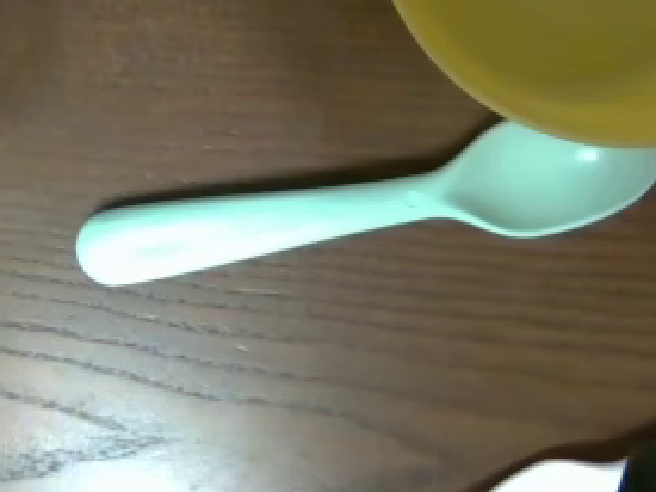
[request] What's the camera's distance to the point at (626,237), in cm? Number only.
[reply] 22.7
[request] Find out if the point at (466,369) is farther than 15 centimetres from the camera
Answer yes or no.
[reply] Yes
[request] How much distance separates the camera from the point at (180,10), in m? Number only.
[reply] 0.215
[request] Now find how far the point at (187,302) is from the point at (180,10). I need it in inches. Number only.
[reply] 3.3
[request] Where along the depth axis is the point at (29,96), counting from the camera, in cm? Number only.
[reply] 21.7
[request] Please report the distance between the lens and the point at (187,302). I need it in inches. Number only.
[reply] 8.9
